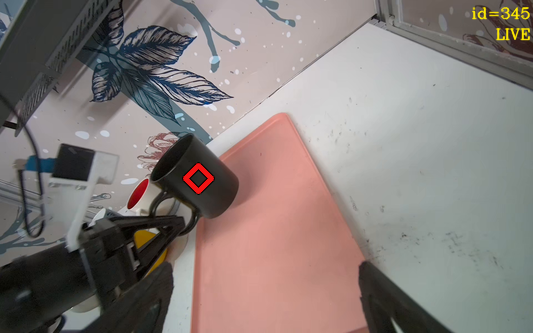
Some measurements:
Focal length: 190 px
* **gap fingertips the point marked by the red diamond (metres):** 0.180
